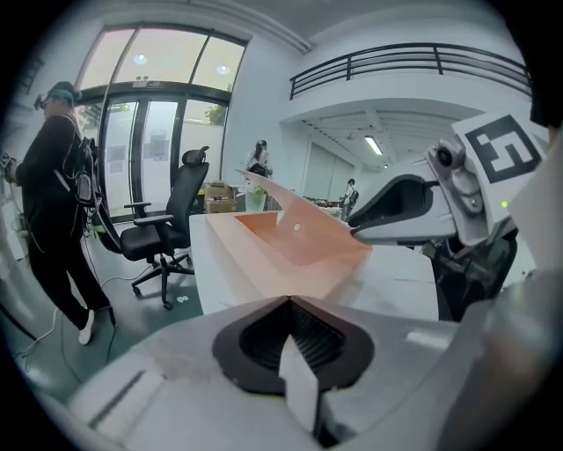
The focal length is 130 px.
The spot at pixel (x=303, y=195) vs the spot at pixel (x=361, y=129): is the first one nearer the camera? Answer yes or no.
No
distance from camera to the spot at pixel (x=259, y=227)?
1.3 ft
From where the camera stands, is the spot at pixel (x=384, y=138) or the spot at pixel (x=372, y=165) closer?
The spot at pixel (x=384, y=138)
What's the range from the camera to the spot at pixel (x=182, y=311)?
2.4 ft
